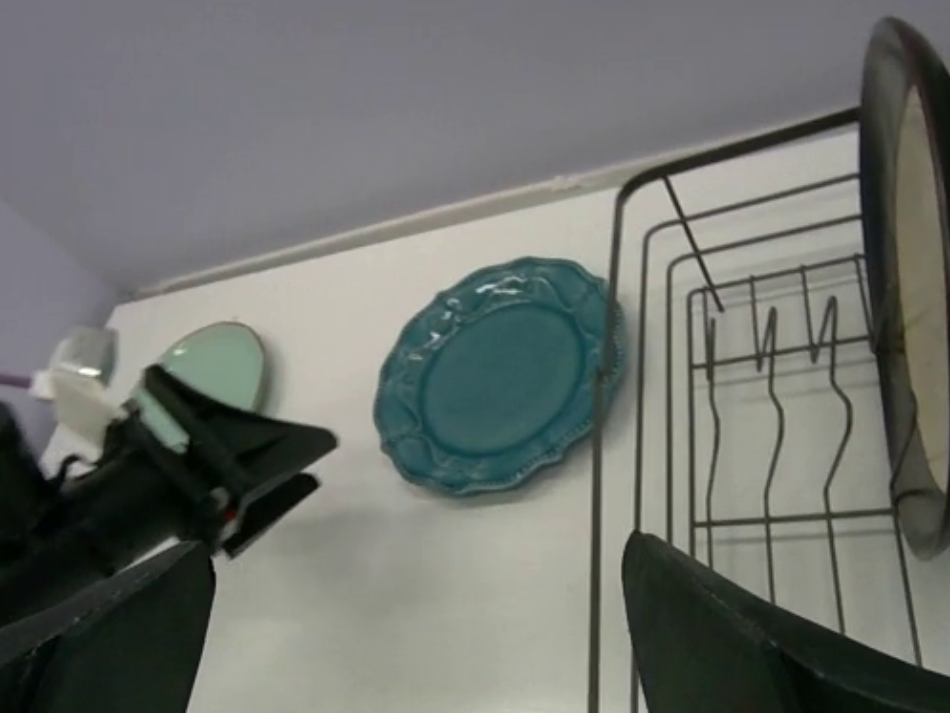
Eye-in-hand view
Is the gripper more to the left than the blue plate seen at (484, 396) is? yep
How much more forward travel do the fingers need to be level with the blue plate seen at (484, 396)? Close to 31.5 cm.
